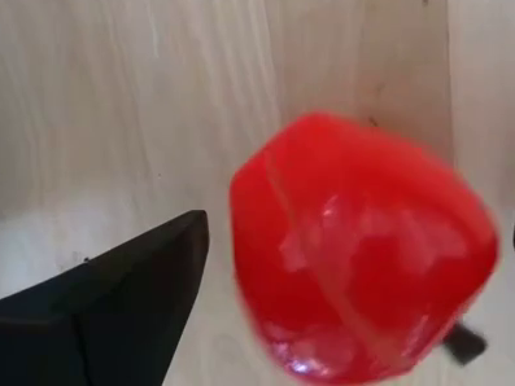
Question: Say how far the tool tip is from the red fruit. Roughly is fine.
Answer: 3 cm.

